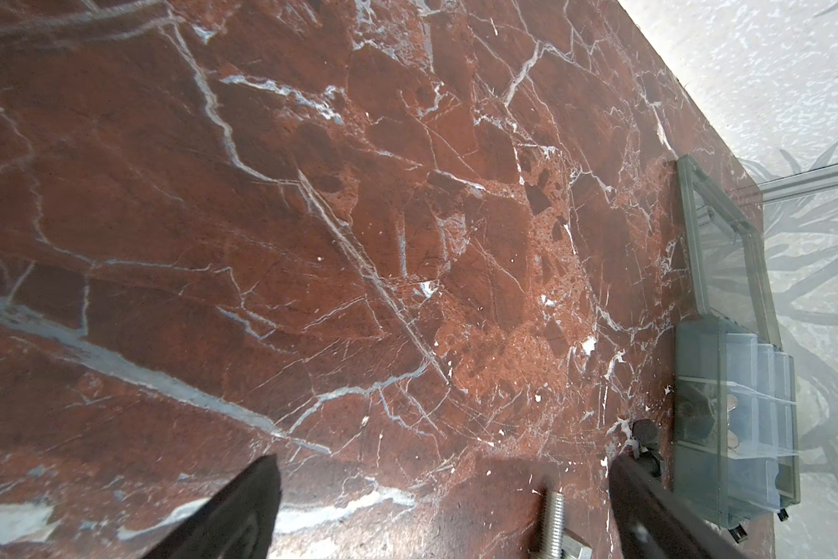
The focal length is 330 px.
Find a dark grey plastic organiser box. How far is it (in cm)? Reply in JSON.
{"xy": [751, 383], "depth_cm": 37.6}
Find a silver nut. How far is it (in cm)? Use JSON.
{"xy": [577, 547], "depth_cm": 23.3}
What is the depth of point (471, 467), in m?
0.21
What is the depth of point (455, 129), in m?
0.23
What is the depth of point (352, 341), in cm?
17.5
